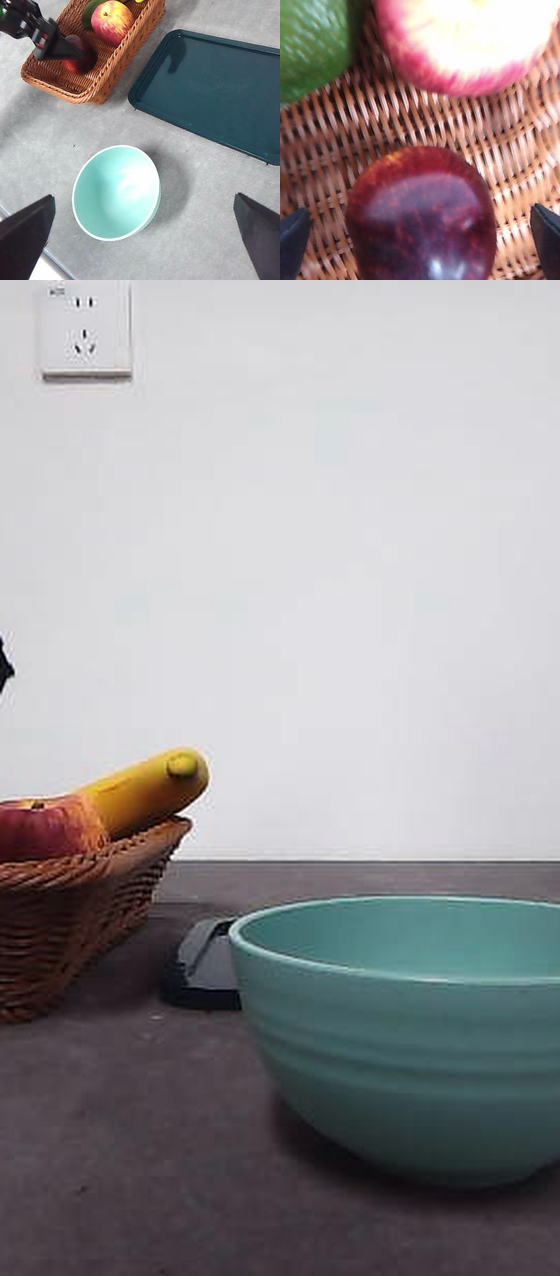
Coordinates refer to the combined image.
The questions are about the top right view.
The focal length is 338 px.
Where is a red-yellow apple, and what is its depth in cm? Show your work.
Position in the image: (472, 15)
Endpoints: (378, 25), (555, 25)
Apparent span = 555 - 378 = 177 px
Physical span: about 6.2 cm
Distance = focal length * physical span / apparent span = 338 * 6.2 / 177 = 11.8 cm
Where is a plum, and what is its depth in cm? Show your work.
Position in the image: (423, 231)
Endpoints: (347, 229), (496, 229)
Apparent span = 496 - 347 = 149 px
Physical span: about 5.4 cm
Distance = focal length * physical span / apparent span = 338 * 5.4 / 149 = 12.2 cm
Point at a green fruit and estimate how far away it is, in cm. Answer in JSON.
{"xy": [282, 17], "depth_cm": 11.6}
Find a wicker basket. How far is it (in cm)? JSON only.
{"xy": [550, 126], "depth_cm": 17.4}
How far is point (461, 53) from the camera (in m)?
0.112
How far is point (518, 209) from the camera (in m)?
0.180
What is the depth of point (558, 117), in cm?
16.8
